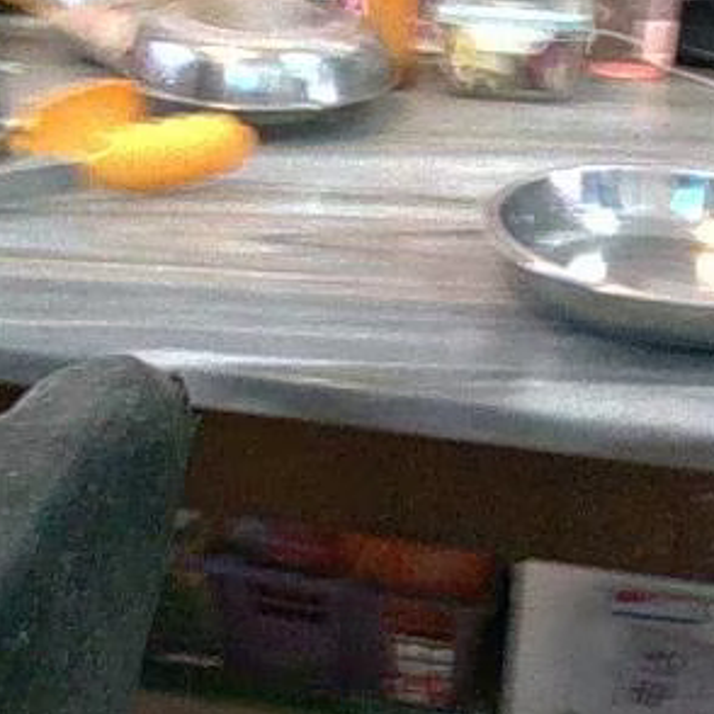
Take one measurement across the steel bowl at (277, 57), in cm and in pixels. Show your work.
Real size ≈ 15.7 cm
Opposite edges: (129, 57), (387, 57)
Size in pixels = 387 − 129 = 258 px
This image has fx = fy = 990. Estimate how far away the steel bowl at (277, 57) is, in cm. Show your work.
Distance = focal length × real size ÷ size in pixels = 990 × 15.7 ÷ 258 = 60.2 cm
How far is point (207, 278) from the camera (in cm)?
41.5
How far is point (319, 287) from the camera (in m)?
0.409
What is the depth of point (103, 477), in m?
0.078
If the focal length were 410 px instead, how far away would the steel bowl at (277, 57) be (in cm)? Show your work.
Distance = focal length × real size ÷ size in pixels = 410 × 15.7 ÷ 258 = 24.9 cm
